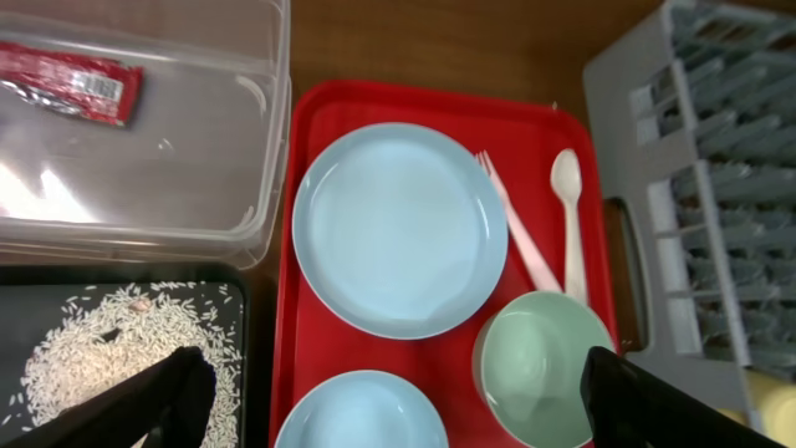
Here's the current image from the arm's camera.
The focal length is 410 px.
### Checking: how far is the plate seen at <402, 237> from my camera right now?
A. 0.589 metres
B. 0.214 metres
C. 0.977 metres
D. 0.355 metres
D.

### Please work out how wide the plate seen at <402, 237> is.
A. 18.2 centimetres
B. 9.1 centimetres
A.

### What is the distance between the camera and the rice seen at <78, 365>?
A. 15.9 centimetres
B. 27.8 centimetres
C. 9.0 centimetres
B.

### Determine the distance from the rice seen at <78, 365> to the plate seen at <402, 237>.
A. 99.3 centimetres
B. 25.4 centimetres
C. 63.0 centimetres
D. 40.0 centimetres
B.

